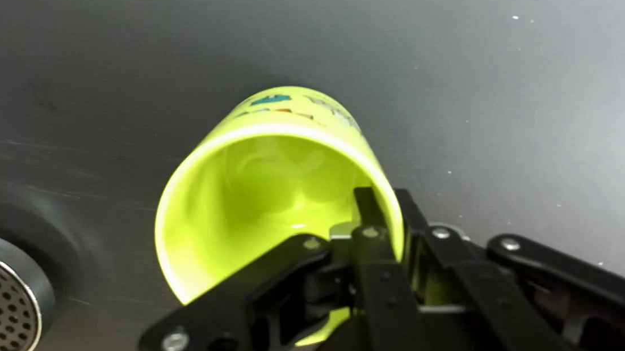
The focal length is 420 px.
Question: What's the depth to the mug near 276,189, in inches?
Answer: 9.2 inches

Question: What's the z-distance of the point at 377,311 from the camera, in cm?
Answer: 8.6 centimetres

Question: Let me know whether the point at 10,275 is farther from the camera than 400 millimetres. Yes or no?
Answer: no

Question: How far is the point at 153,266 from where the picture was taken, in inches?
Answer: 10.7 inches

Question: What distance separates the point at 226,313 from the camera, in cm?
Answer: 9.2 centimetres

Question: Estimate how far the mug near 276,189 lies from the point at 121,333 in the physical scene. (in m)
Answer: 0.165 metres

